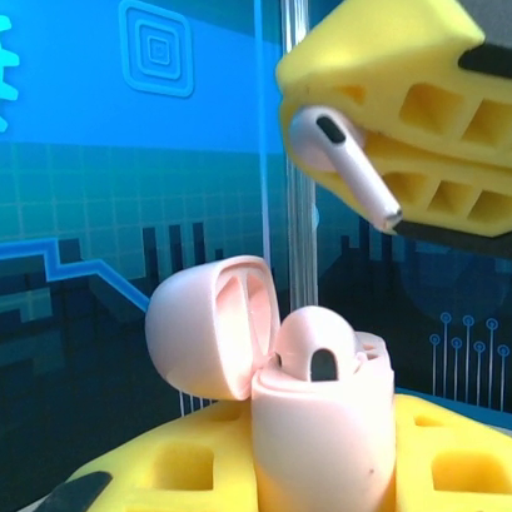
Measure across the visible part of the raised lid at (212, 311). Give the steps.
Physical span: about 2.0 cm
Edge pixels: (212, 262), (212, 398)
Span in pixels = 398 - 262 = 136 px
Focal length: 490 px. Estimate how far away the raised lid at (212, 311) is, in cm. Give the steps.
Distance = focal length * physical span / span in pixels = 490 * 2.0 / 136 = 7.2 cm
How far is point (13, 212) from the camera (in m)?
0.52
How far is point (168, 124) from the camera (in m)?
0.68
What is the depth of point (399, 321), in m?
0.83
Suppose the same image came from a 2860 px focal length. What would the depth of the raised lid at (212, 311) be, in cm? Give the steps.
Distance = focal length * physical span / span in pixels = 2860 * 2.0 / 136 = 42.1 cm
